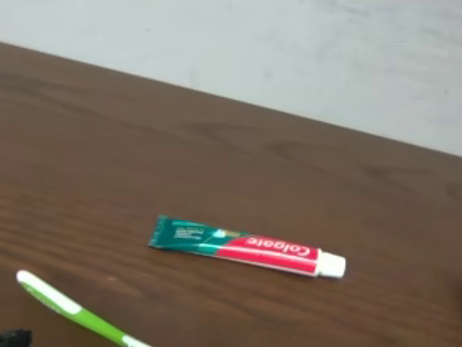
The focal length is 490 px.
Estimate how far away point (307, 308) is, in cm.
34.7
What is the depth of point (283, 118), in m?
0.606
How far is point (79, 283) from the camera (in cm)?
31.5
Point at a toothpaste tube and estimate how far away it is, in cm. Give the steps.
Location: (184, 237)
Opposite edges: (154, 230), (344, 270)
Size in the image = √((344 - 154)² + (270 - 230)²) = 194 px
Physical size ≈ 14.7 cm
Distance from the camera = focal length × physical size / size in the image = 490 × 14.7 / 194 = 37.1 cm
